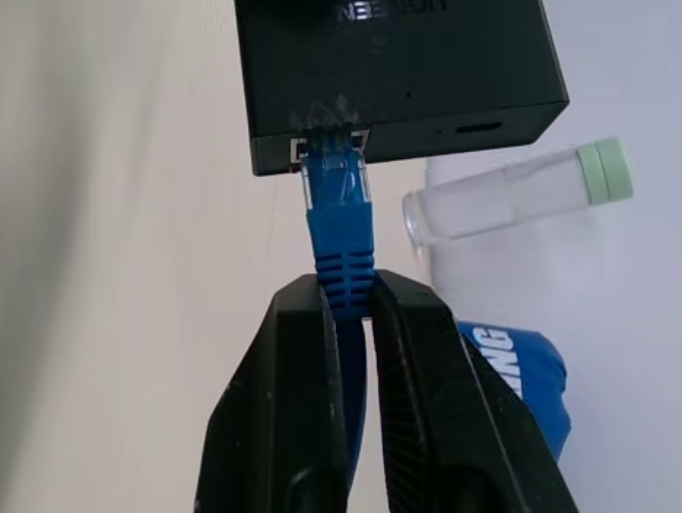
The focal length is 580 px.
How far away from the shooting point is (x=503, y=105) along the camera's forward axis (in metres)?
0.108

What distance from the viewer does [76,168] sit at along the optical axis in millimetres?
218

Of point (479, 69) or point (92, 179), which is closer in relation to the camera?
point (479, 69)

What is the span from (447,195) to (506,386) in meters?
0.623

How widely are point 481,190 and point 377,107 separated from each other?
587 mm

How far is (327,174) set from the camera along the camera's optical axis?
98 millimetres

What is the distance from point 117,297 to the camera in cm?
22.5

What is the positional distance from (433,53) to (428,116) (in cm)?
1.3

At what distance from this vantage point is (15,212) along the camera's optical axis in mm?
185

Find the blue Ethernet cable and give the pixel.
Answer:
[338, 218]

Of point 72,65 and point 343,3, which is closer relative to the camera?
point 343,3

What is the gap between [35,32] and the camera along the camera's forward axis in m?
0.209

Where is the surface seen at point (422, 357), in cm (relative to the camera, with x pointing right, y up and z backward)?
(1.0, -1.2, -7.2)

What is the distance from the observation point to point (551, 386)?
567 mm

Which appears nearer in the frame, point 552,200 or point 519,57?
point 519,57

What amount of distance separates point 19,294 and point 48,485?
62 millimetres

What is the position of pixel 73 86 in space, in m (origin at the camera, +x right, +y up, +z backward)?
(-0.109, 0.069, -0.224)

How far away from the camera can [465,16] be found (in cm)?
11.1
